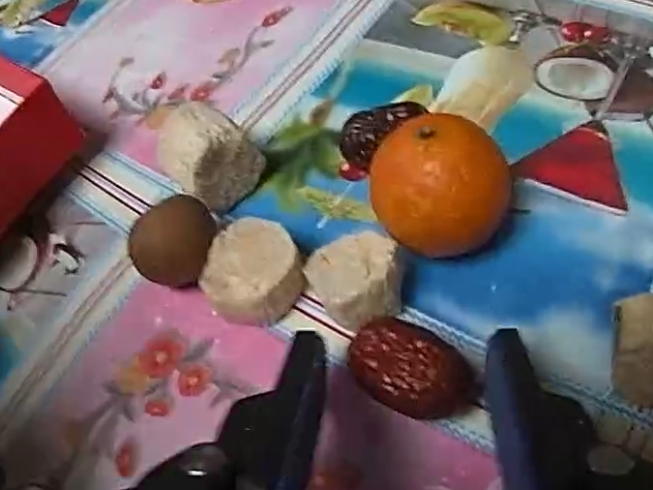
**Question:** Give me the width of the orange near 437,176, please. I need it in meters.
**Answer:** Roughly 0.032 m

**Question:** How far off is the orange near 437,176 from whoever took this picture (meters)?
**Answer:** Roughly 0.129 m

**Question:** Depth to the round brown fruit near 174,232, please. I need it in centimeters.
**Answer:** Roughly 14.4 cm

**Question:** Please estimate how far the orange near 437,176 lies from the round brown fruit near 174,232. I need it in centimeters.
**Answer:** Roughly 6.9 cm

